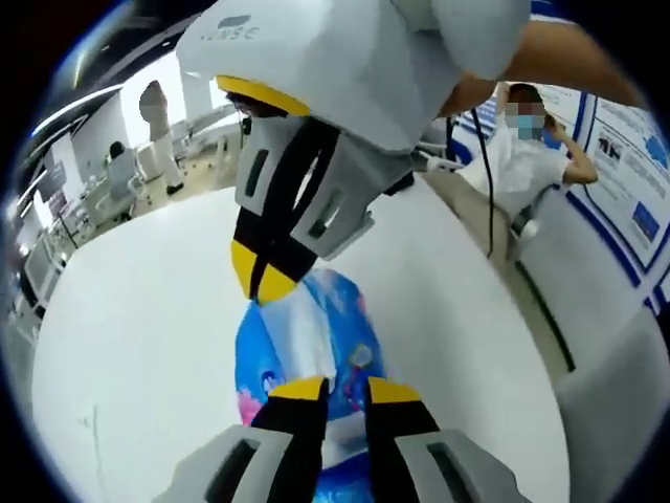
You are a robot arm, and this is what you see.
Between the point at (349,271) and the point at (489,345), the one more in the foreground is the point at (489,345).
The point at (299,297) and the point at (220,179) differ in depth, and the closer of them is the point at (299,297).
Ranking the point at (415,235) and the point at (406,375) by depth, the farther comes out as the point at (415,235).
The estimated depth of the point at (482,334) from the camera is 20 centimetres.
